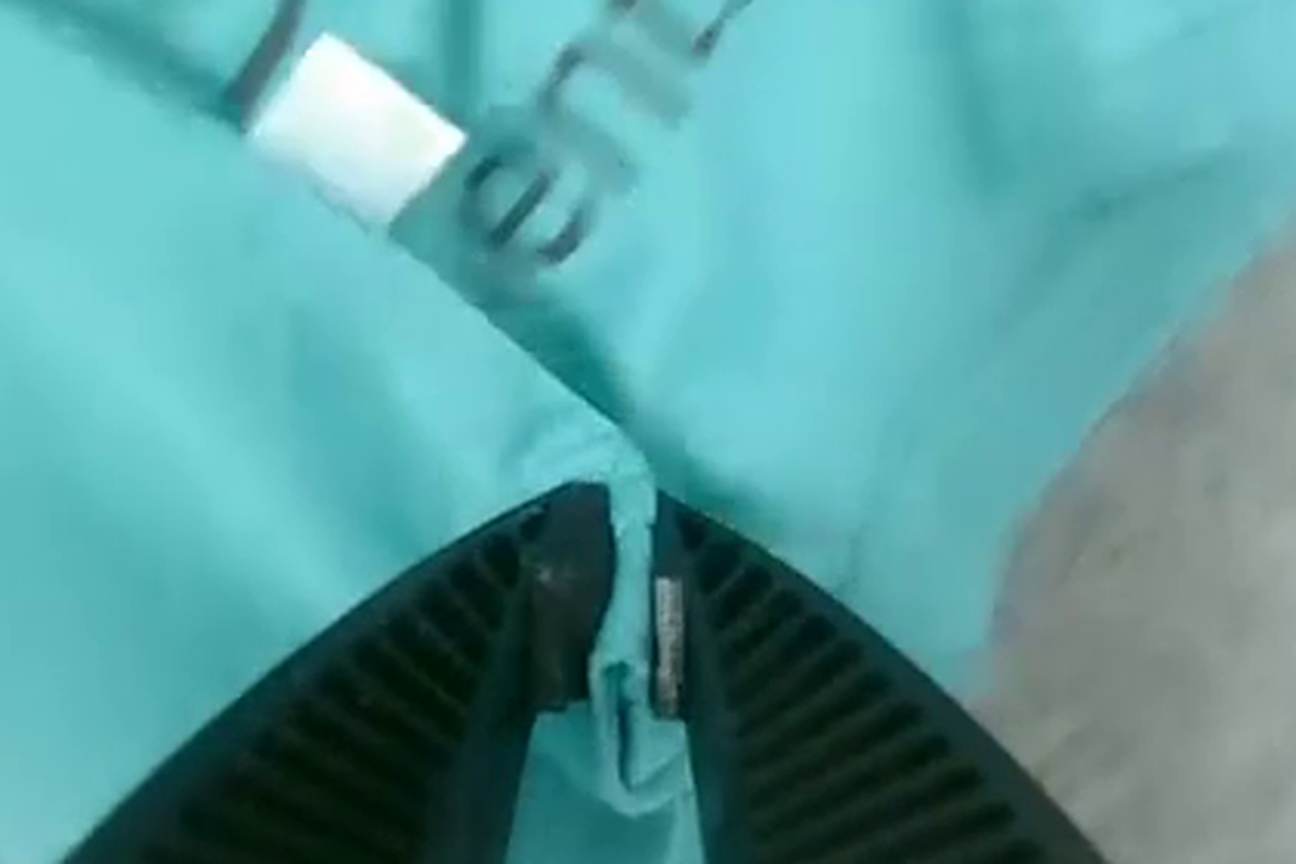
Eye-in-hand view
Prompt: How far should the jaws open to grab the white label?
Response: 0.6 in

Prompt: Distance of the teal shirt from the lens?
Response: 4.8 in

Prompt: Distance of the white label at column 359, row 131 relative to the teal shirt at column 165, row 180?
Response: 0.7 in

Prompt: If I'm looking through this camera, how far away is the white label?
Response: 5.0 in

